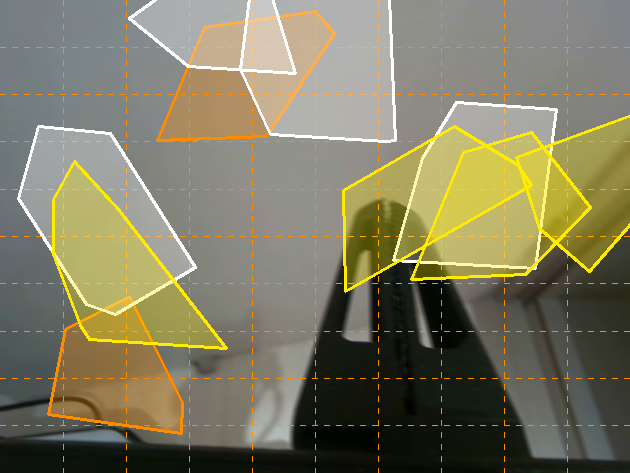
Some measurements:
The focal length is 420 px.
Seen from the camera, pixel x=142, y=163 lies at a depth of 515 mm.
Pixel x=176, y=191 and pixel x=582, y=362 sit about 805 mm from each other.
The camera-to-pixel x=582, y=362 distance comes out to 792 mm.
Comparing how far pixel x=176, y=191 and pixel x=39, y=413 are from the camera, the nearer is pixel x=176, y=191.
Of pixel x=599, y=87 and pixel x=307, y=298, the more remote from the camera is pixel x=307, y=298.
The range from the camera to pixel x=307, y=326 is 902 mm.
